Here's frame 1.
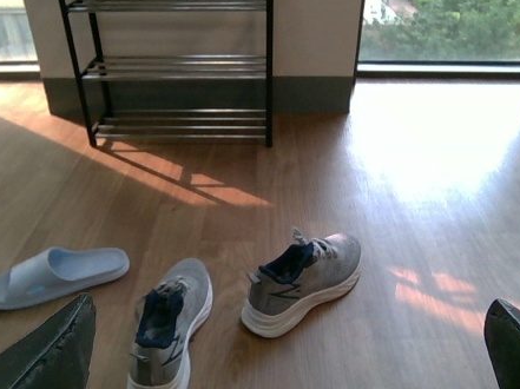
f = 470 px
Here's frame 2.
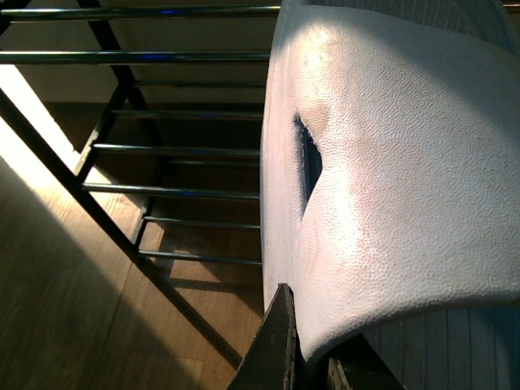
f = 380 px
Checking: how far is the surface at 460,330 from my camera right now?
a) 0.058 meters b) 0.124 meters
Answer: b
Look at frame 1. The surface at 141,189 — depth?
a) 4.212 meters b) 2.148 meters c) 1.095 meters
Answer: c
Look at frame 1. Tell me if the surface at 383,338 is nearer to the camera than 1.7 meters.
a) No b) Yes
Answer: b
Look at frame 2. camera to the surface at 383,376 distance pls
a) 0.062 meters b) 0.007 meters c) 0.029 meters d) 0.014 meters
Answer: a
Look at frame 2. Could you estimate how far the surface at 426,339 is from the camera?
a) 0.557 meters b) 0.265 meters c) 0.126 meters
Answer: c
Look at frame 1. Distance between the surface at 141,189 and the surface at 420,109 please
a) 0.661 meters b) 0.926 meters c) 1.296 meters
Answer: b
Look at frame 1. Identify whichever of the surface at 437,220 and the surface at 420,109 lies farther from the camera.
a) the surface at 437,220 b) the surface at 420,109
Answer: b
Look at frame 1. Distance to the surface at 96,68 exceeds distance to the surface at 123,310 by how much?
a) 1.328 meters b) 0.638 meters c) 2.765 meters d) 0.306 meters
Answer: b
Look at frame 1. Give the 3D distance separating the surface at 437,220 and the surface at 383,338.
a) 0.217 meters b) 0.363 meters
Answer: b
